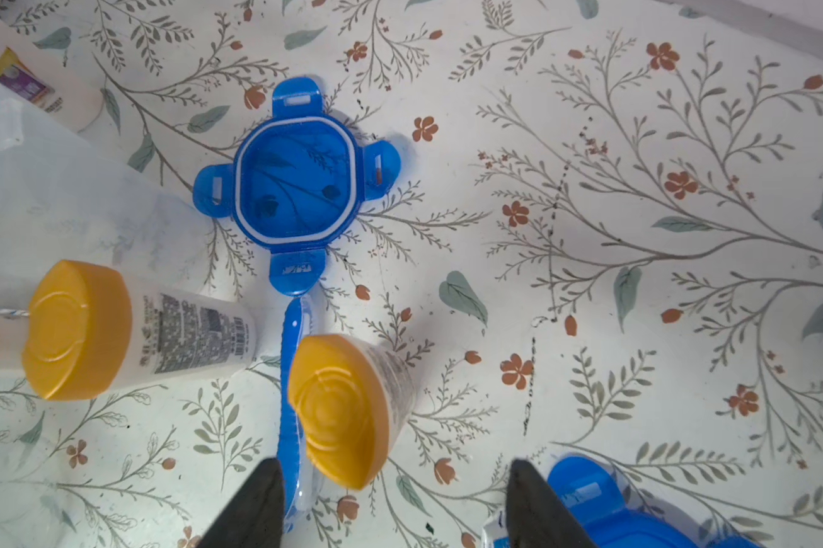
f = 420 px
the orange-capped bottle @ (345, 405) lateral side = left
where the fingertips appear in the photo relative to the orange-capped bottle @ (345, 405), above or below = below
